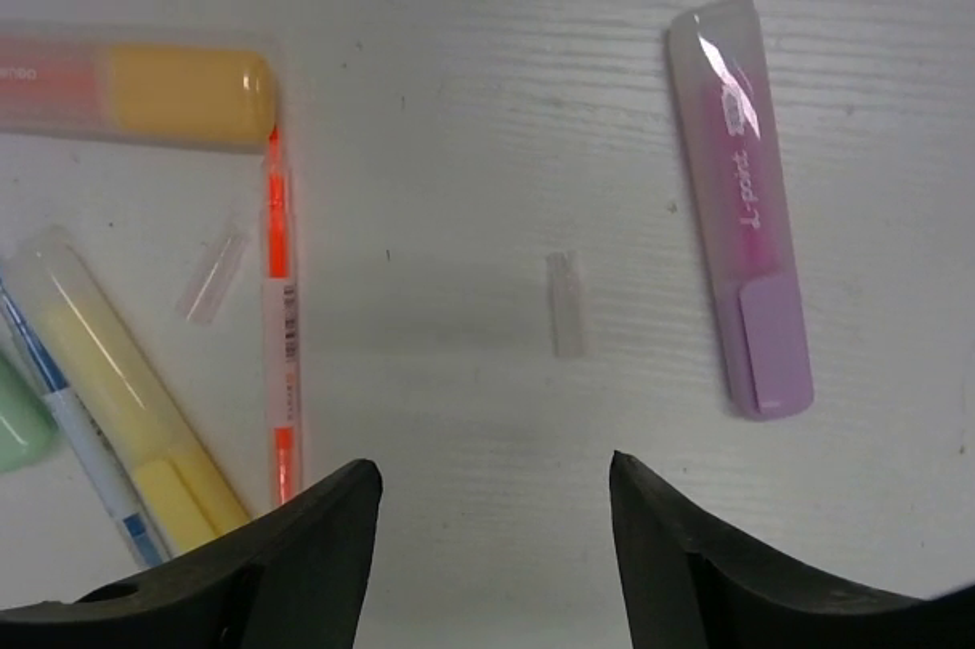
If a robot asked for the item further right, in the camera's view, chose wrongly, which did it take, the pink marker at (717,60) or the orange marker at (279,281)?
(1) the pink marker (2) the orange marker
(2) the orange marker
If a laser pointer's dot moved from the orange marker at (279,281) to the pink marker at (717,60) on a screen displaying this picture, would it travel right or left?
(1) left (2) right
(2) right
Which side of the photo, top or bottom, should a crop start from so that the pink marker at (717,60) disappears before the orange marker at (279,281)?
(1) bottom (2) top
(2) top
